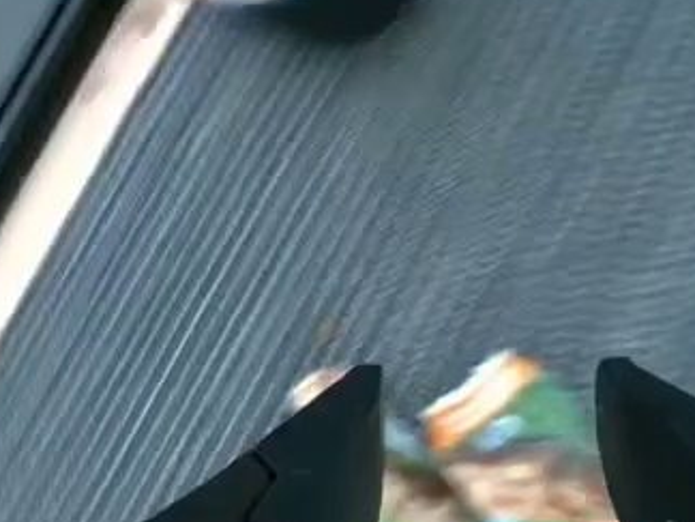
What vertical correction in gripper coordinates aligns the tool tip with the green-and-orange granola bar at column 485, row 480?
2.8 inches down
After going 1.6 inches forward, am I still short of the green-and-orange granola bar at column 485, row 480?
yes
